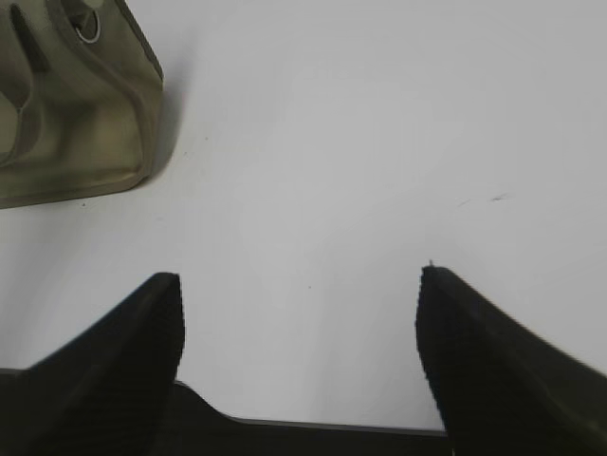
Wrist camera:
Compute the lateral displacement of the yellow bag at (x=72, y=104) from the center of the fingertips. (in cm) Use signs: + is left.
+18.6
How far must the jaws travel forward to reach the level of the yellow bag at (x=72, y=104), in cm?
30.0
